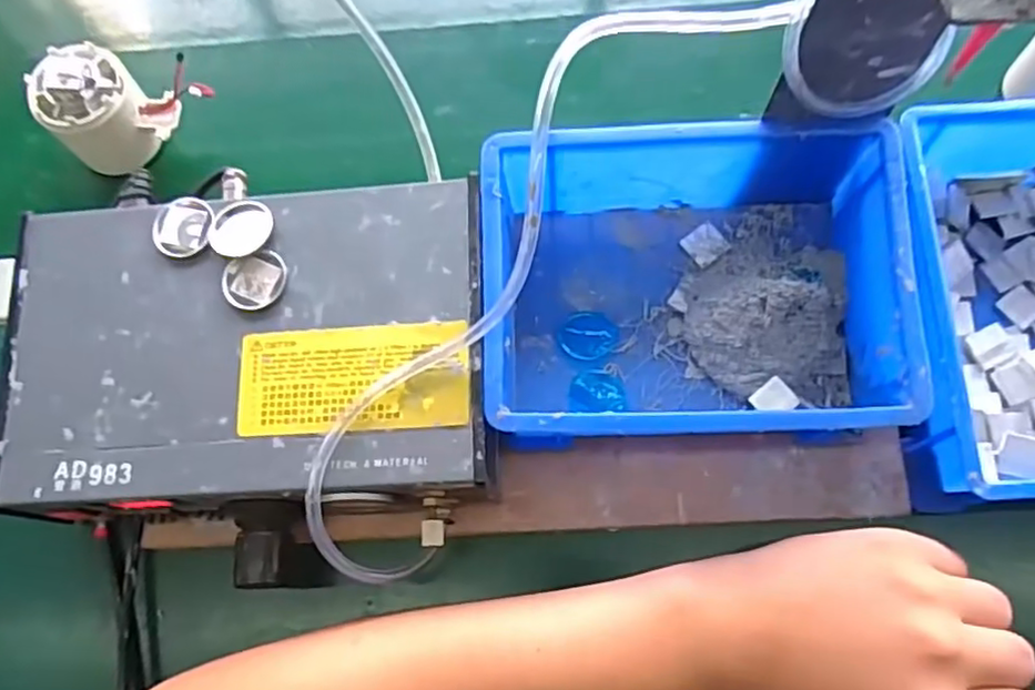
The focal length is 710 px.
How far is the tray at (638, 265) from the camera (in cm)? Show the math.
Edges: (482, 282), (917, 285)
Real size ≈ 21.8 cm
Apparent size = sqrt((917 - 482)^2 + (285 - 282)^2) = 435 px
Depth = focal length * real size / apparent size = 710 * 21.8 / 435 = 35.6 cm
